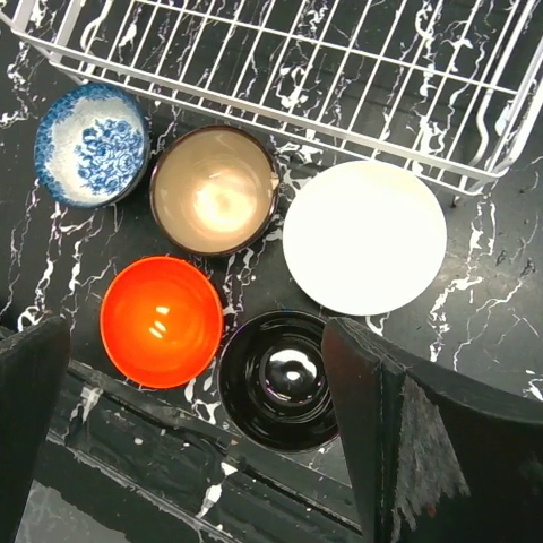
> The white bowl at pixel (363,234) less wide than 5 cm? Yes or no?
No
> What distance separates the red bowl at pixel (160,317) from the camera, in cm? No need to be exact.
41 cm
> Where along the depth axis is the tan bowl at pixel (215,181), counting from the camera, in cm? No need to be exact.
42 cm
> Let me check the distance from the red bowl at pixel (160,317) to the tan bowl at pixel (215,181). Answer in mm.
137 mm
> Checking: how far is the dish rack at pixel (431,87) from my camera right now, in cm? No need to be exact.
38 cm
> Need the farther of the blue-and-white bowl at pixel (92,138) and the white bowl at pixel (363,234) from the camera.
The blue-and-white bowl
